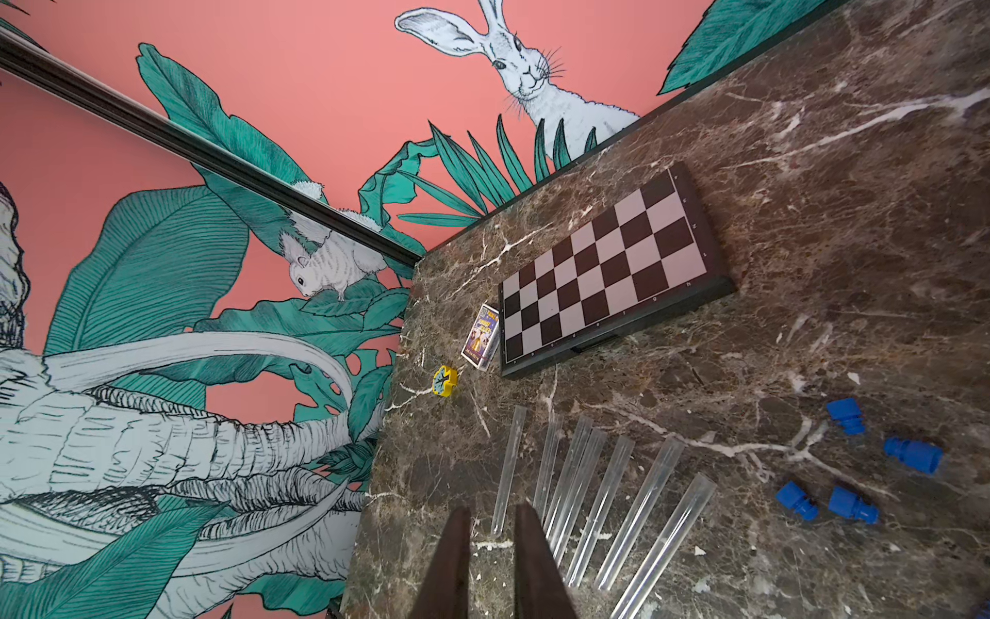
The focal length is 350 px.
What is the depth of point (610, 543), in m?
0.329
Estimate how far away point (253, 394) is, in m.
0.663
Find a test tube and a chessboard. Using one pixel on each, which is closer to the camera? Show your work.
Test tube: at (672, 448), depth ≈ 30.9 cm
Chessboard: at (637, 267), depth ≈ 36.3 cm
Compare the depths: 30.9 < 36.3
Answer: test tube
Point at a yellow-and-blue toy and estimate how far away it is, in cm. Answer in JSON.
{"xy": [445, 379], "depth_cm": 60.2}
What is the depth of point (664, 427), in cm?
32.5
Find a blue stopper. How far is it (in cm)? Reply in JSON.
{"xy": [847, 504], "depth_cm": 21.8}
